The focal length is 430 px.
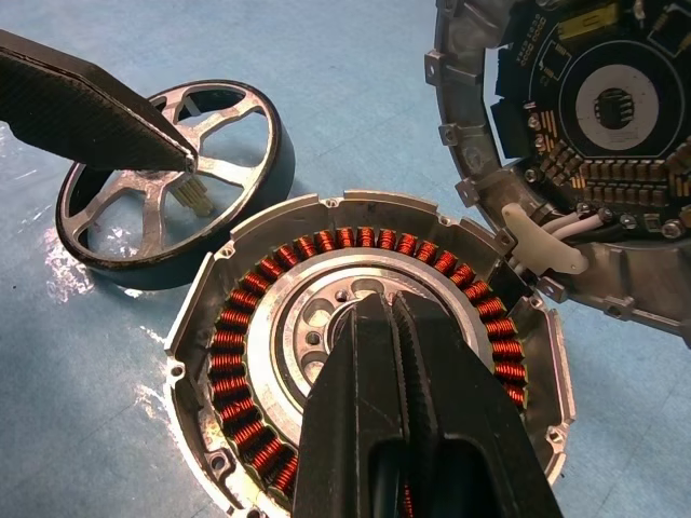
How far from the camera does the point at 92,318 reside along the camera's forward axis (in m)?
0.144

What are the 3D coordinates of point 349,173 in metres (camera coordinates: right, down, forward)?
(0.004, -0.038, 0.188)

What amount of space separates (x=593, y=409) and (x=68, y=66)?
17.5 cm

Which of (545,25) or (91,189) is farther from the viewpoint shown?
(91,189)

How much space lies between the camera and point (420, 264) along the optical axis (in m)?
0.125

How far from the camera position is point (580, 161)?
9.2cm

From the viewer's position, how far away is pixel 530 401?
0.344ft

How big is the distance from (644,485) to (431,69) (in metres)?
0.127

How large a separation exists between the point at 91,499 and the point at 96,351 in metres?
0.044

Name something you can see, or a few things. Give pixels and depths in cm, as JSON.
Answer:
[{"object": "motor housing", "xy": [232, 346], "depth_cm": 11.0}, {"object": "spoked rotor", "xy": [232, 120], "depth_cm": 15.9}]

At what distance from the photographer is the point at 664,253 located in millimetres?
81

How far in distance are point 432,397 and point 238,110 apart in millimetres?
134

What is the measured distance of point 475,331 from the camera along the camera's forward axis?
113 mm

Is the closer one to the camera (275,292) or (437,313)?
(437,313)

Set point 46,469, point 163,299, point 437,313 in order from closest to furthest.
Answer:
1. point 437,313
2. point 46,469
3. point 163,299

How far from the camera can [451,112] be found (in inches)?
4.45

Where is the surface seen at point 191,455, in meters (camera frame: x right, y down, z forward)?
(-0.030, 0.040, 0.086)

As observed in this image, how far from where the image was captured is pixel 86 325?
0.467 feet
